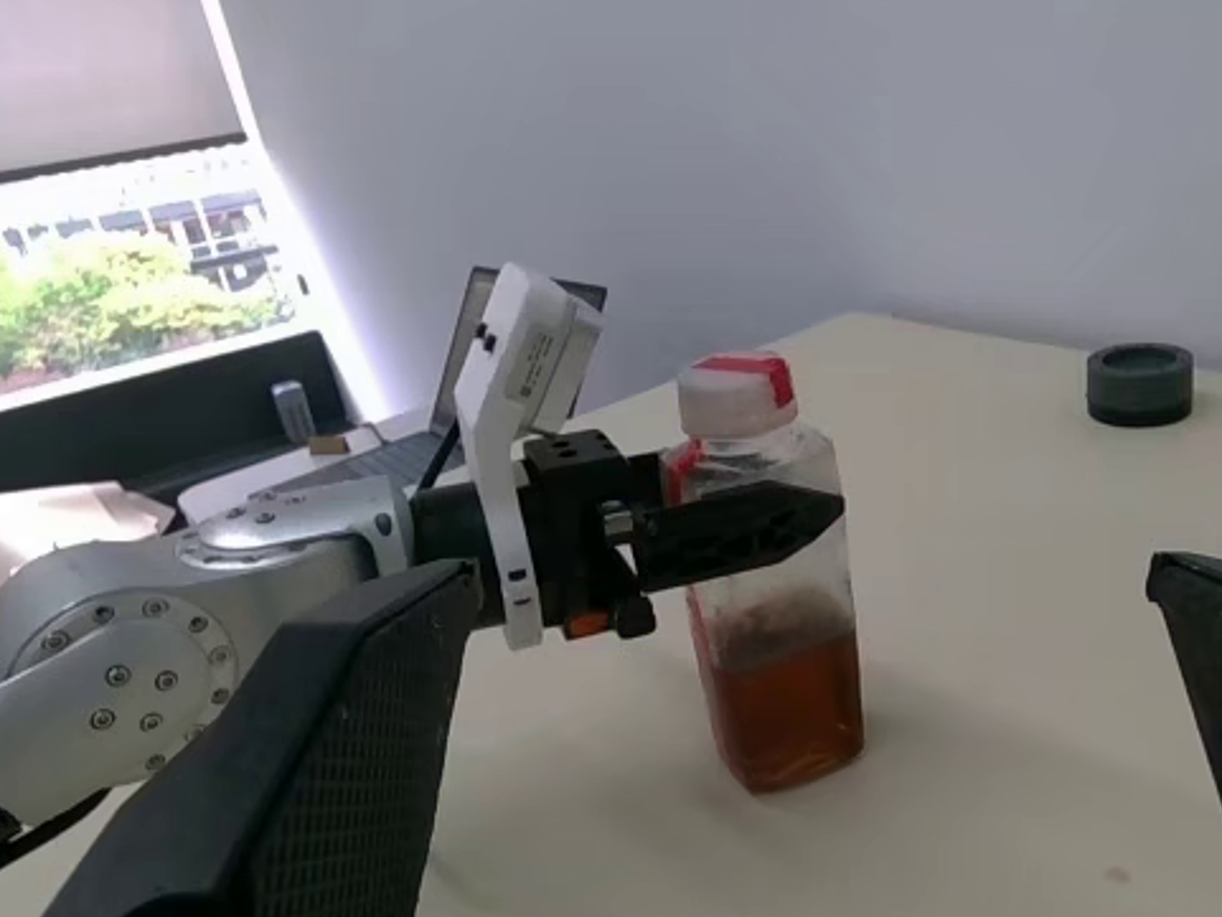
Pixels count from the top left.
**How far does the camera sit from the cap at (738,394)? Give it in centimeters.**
33.5

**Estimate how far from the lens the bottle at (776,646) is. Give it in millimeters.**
361

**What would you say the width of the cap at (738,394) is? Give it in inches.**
1.6

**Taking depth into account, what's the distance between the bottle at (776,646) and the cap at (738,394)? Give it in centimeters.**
9.2

